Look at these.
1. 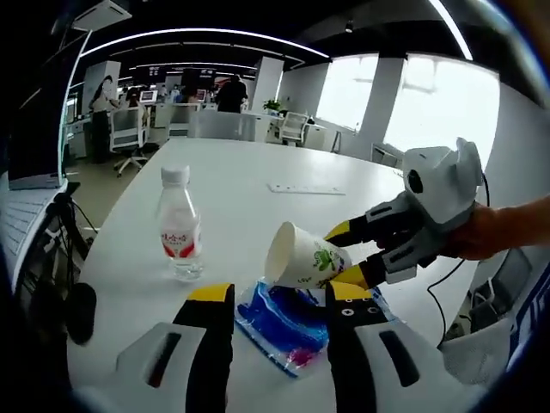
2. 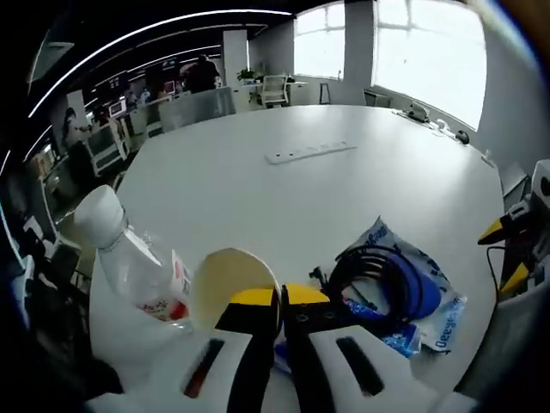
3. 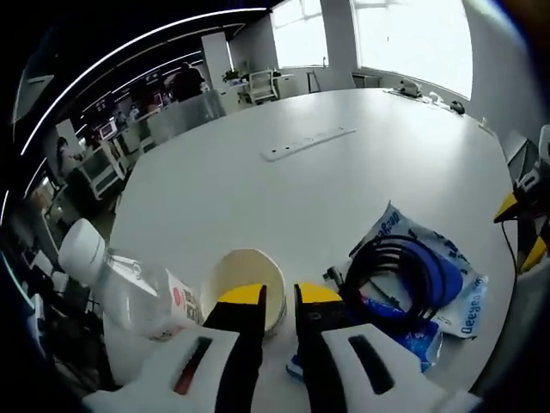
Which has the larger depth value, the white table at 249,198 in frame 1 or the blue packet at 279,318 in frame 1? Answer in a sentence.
For the white table at 249,198 in frame 1 versus the blue packet at 279,318 in frame 1, the deeper object is the white table.
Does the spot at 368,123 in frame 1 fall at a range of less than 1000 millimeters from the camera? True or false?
false
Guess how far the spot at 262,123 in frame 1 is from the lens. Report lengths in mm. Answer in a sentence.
The spot at 262,123 in frame 1 has a depth from the camera of 3079 millimeters.
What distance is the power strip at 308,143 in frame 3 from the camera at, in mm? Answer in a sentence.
From the look of it, the power strip at 308,143 in frame 3 is 440 millimeters from the camera.
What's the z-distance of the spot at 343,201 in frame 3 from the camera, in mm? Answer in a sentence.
The distance between the lens and the spot at 343,201 in frame 3 is 278 millimeters.
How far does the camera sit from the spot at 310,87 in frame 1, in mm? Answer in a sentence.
The spot at 310,87 in frame 1 sits 4468 millimeters from the camera.
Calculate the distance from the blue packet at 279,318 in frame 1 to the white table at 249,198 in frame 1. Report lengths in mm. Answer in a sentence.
A straight line from the blue packet at 279,318 in frame 1 to the white table at 249,198 in frame 1 would be 336 millimeters long.
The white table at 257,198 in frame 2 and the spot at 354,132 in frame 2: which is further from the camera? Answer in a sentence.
Between the spot at 354,132 in frame 2 and the white table at 257,198 in frame 2, the one that lies farther from the camera is the spot at 354,132 in frame 2.
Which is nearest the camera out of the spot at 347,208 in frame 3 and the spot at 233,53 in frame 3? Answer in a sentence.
Looking at the spot at 347,208 in frame 3 and the spot at 233,53 in frame 3, the camera sits closer to the spot at 347,208 in frame 3.
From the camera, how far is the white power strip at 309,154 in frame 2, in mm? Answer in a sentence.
The z-distance from the camera to the white power strip at 309,154 in frame 2 is 458 millimeters.
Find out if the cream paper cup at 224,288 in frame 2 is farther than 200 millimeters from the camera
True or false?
false
